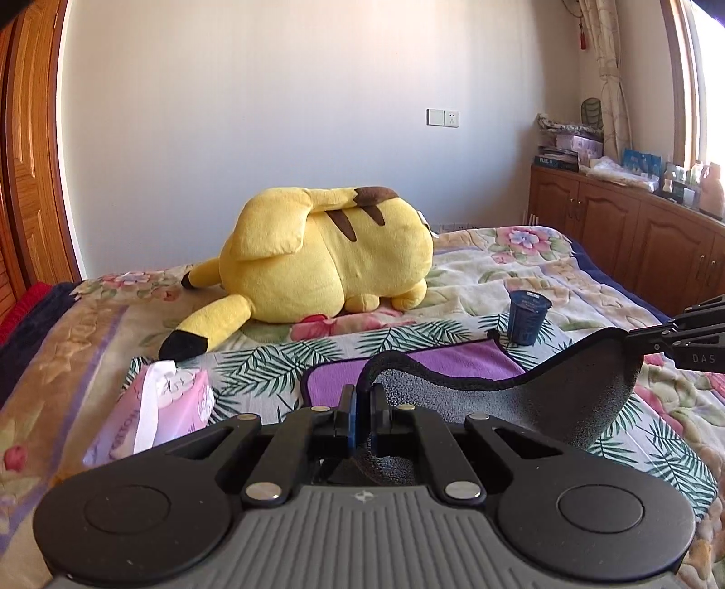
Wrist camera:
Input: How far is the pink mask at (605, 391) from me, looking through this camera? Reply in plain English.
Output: There isn't a pink mask in this view.
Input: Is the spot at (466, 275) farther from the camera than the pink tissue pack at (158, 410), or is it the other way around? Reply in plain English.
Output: That would be the spot at (466, 275).
